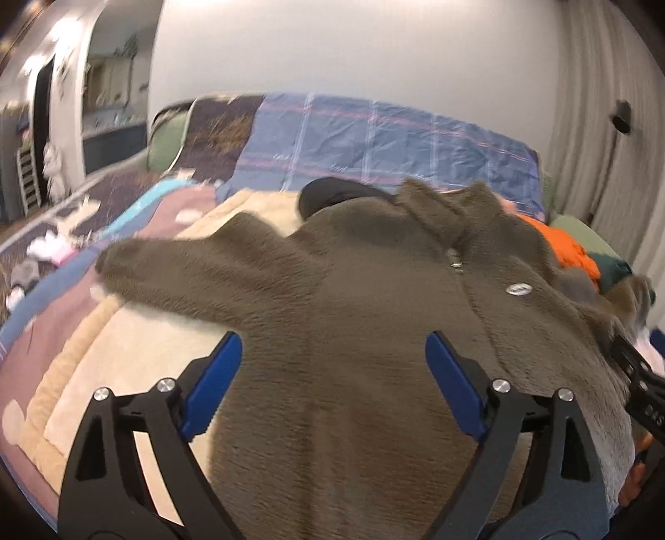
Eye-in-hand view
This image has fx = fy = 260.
Q1. Who is nearer to the camera, the point at [521, 149] or the point at [163, 387]?
A1. The point at [163, 387].

Q2. Who is nearer to the camera, the point at [155, 257] or the point at [452, 359]?
A2. The point at [452, 359].

Q3. Who is nearer to the camera, the point at [298, 325] or the point at [187, 147]?
A3. The point at [298, 325].

Q4. What depth would a depth sensor at the camera report for the point at [289, 298]?
A4. Around 10.2in.

